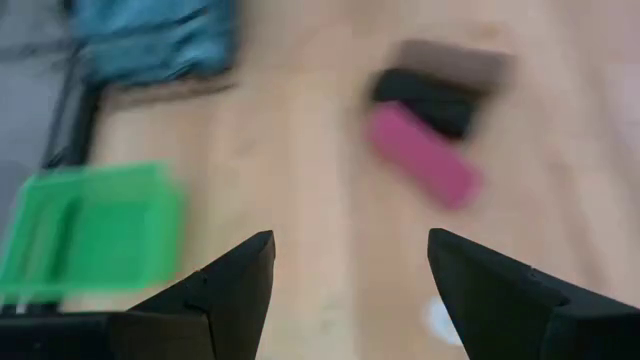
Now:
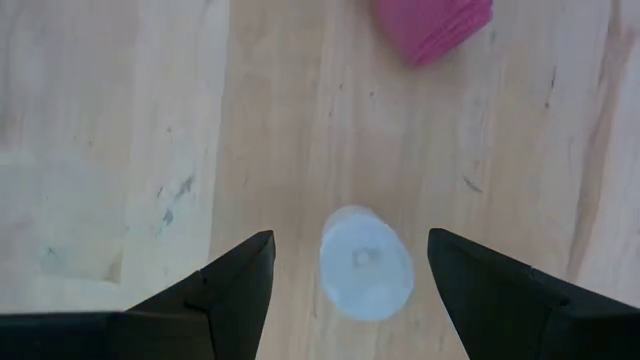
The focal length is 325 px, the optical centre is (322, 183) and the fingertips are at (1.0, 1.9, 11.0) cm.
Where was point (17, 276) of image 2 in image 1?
out of view
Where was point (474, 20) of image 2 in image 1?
[476, 178]
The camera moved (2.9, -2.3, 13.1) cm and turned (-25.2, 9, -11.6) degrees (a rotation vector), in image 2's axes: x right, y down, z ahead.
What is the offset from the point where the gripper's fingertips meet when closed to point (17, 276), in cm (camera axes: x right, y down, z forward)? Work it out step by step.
Same point in image 1: out of view, so can't triangulate
Estimated depth ≈ 17.1 cm
Right of the camera ≈ -16.3 cm
Down from the camera ≈ 4.9 cm
From the fingertips = (right, down, depth) - fingertips = (-16.3, 4.9, 17.1) - (1.0, 1.9, 11.0) = (-17.3, 3.0, 6.1) cm
Between the fingers? no
